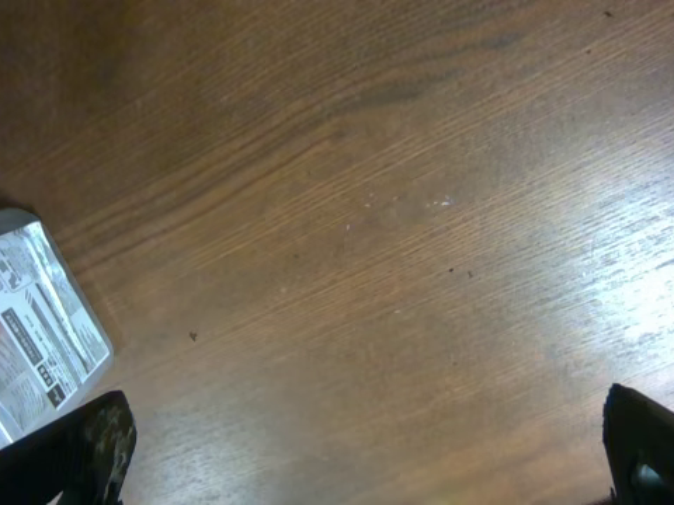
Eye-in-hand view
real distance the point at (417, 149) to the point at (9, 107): 22.5cm
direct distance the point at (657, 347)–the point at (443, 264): 14.6cm
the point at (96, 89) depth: 24.6cm
